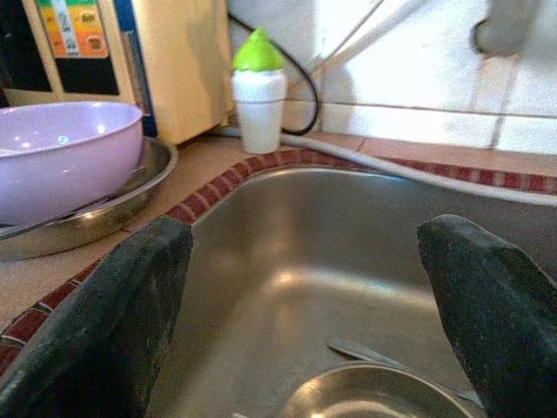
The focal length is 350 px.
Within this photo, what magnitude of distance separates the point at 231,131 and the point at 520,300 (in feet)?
1.254

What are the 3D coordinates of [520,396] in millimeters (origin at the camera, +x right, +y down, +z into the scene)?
(43, 34, 62)

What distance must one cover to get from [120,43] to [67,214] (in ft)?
0.562

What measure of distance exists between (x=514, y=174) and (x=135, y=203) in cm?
32.8

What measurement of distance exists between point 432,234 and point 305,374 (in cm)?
25.9

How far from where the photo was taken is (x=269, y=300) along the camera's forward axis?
0.367m

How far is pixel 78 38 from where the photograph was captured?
308 mm

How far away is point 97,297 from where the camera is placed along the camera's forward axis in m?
0.060

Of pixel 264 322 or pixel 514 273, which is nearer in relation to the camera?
pixel 514 273

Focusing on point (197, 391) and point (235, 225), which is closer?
point (197, 391)

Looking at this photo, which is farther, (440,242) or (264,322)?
(264,322)

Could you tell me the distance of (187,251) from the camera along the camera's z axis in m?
0.092

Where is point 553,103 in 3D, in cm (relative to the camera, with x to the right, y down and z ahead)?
(27.3, -10.2, 34.6)

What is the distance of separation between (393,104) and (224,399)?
0.345m

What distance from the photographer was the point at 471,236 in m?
0.082

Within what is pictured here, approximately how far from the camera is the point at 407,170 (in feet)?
1.083

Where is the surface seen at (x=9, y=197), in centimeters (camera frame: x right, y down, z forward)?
(-15.7, -0.5, 20.0)

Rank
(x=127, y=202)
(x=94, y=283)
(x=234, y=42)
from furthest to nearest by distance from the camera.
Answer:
(x=234, y=42) > (x=127, y=202) > (x=94, y=283)

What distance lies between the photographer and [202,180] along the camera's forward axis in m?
0.314

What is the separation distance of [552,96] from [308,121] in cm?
24.7

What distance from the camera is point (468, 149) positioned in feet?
1.245

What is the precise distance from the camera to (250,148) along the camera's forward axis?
0.368 meters

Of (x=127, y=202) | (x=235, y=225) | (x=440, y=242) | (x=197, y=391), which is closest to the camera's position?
(x=440, y=242)
